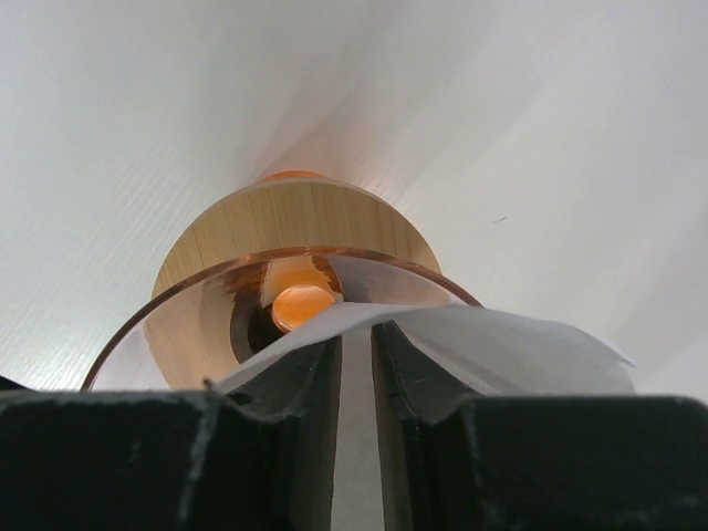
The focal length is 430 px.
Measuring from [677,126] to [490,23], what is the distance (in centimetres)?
16.9

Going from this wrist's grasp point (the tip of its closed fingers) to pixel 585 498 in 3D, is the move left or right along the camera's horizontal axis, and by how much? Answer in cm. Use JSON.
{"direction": "right", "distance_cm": 1.7}

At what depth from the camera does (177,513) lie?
0.029 metres

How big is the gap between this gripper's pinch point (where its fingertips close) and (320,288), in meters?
0.032

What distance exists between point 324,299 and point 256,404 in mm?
108

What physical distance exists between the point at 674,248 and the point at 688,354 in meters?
0.117

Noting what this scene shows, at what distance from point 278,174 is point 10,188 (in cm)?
16.6

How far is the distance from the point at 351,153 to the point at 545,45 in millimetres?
149

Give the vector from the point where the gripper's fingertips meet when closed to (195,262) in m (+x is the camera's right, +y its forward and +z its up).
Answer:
(-0.062, 0.018, 0.019)

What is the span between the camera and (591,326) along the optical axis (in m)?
0.373

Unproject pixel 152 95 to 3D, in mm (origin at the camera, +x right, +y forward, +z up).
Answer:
(-126, 261, 105)

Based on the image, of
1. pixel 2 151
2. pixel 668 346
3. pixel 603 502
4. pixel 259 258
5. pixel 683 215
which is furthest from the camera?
pixel 668 346

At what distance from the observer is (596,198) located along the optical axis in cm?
33.1

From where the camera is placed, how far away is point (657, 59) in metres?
0.301

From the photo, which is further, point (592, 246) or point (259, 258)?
point (592, 246)

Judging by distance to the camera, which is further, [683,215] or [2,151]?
[683,215]

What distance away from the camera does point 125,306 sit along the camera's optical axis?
0.305 metres

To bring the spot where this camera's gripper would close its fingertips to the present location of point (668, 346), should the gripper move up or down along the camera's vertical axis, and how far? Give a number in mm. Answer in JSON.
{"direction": "down", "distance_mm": 56}

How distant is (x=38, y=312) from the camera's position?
0.972 ft

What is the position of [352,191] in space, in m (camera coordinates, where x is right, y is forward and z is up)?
(-0.003, 0.168, 0.030)

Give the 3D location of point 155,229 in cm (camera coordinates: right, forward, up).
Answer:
(-13.7, 28.9, 2.6)

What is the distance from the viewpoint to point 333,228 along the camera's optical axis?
170 mm

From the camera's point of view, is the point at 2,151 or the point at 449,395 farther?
the point at 2,151

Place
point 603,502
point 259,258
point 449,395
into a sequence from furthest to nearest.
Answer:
point 259,258 → point 449,395 → point 603,502

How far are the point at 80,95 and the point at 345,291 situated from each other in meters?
0.212

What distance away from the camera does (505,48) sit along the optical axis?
0.283m

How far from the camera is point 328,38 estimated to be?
0.870ft
